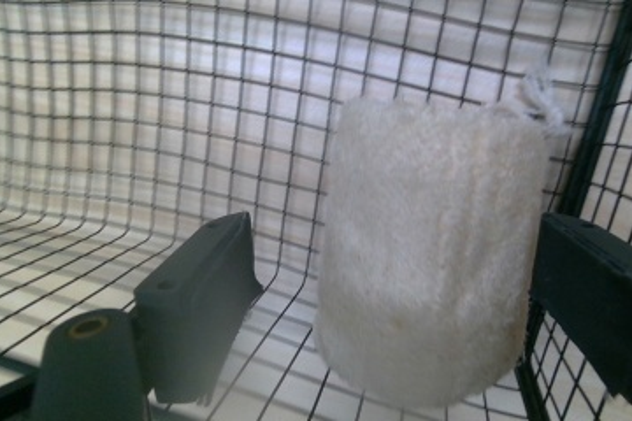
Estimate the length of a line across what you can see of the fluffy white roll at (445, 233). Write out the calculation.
True span ≈ 4.9 cm
Edges: (324, 223), (536, 242)
Span in the image = √((536 - 324)² + (242 - 223)²) = 213 px
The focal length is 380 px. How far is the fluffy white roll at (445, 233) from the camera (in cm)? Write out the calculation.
Distance = focal length · true span / span in the image = 380 · 4.9 / 213 = 8.7 cm
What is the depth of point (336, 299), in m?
0.11
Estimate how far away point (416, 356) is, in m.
0.10
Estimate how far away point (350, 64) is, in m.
0.15
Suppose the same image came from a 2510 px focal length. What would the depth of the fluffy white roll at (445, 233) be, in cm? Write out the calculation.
Distance = focal length · true span / span in the image = 2510 · 4.9 / 213 = 57.7 cm
